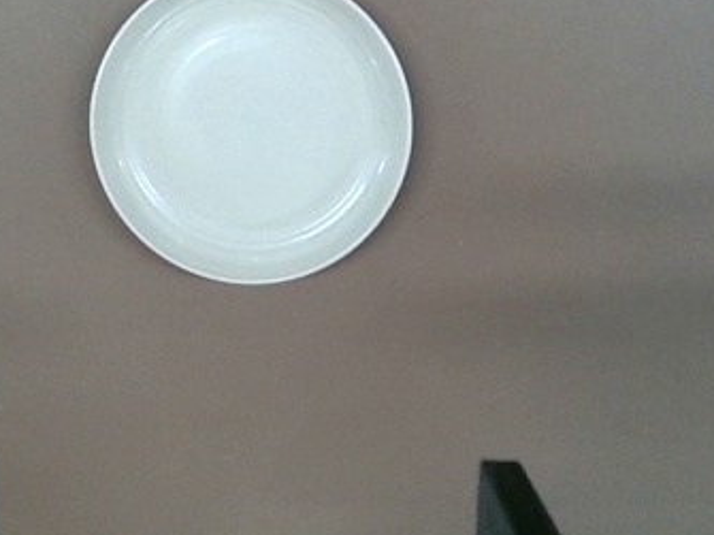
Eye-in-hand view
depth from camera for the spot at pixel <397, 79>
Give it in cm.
The depth is 49.7 centimetres.
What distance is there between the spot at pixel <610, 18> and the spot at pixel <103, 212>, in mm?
They're about 349 millimetres apart.
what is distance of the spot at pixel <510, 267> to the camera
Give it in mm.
About 563 millimetres from the camera.
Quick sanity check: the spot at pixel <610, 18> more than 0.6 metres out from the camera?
no
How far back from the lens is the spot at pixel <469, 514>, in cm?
61.7 centimetres from the camera.
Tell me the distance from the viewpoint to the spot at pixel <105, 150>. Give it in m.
Estimated at 0.501 metres.
